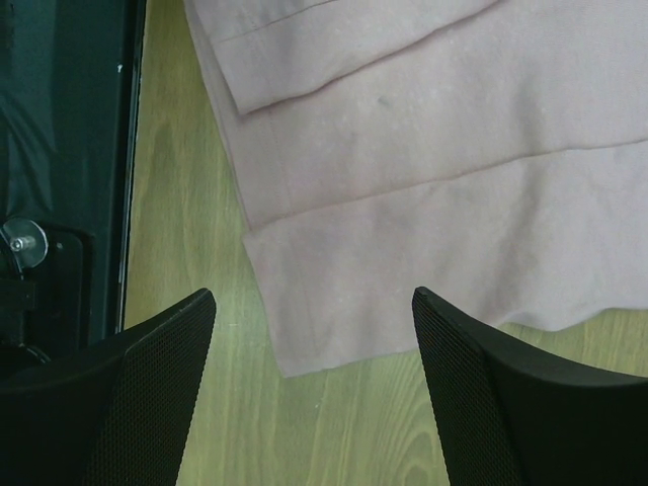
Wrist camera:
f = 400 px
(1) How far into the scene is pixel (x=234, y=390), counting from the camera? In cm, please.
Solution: 24.1
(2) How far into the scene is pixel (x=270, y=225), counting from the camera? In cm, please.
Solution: 22.5
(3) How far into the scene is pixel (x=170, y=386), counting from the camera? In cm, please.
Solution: 10.8
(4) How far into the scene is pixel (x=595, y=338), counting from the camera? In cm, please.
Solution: 22.4
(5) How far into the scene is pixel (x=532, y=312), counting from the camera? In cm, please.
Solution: 22.4
